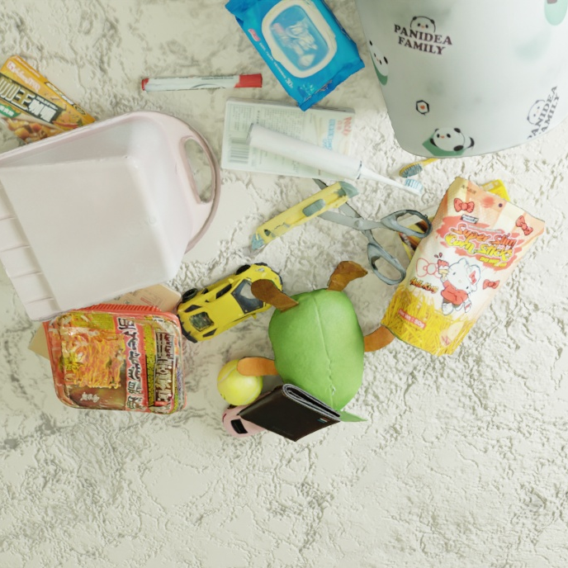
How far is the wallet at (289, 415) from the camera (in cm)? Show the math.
Edge pixels: (238, 413), (340, 421)
Physical size ≈ 14.1 cm
Size in the image = √((340 - 238)² + (421 - 413)²) = 102 px
Focal length ≈ 760 px
Depth = focal length · physical size / size in the image = 760 · 14.1 / 102 = 105.1 cm
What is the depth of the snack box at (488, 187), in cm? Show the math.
Edge pixels: (403, 247), (505, 186)
Physical size ≈ 15.1 cm
Size in the image = √((505 - 403)² + (247 - 186)²) = 119 px
Depth = focal length · physical size / size in the image = 760 · 15.1 / 119 = 96.4 cm
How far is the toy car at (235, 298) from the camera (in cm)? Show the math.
Edge pixels: (180, 323), (280, 277)
Physical size ≈ 14.8 cm
Size in the image = √((280 - 180)² + (323 - 277)²) = 110 px
Depth = focal length · physical size / size in the image = 760 · 14.8 / 110 = 102.3 cm
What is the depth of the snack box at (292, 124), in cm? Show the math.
Edge pixels: (222, 133), (351, 146)
Physical size ≈ 15.8 cm
Size in the image = √((351 - 222)² + (146 - 133)²) = 130 px
Depth = focal length · physical size / size in the image = 760 · 15.8 / 130 = 92.4 cm
